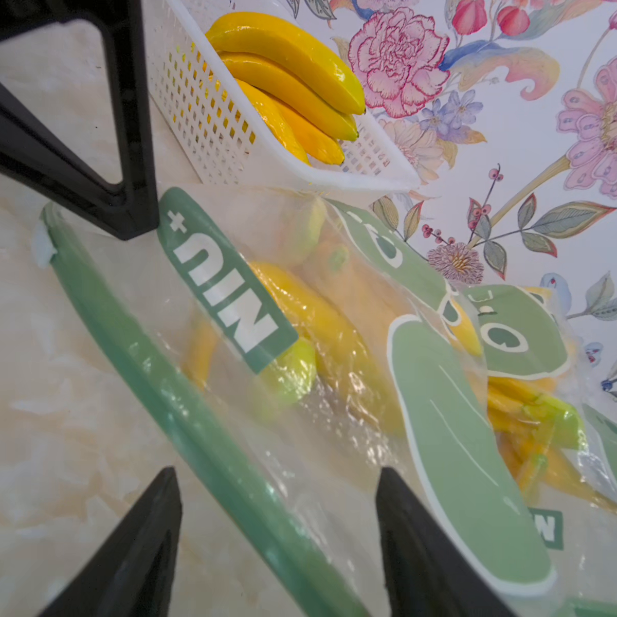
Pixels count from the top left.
Q1. Distance the end effector must still advance to come level with the basket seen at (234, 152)?
A. 11 cm
B. 25 cm
A1. B. 25 cm

Q2. In the tool frame, what's the up-or-down component of the offset to the basket from the tool axis?
A. up by 6 cm
B. down by 6 cm
A2. A. up by 6 cm

Q3. How far across, left or right, is the basket from the jaws?
A. left by 4 cm
B. right by 4 cm
A3. A. left by 4 cm

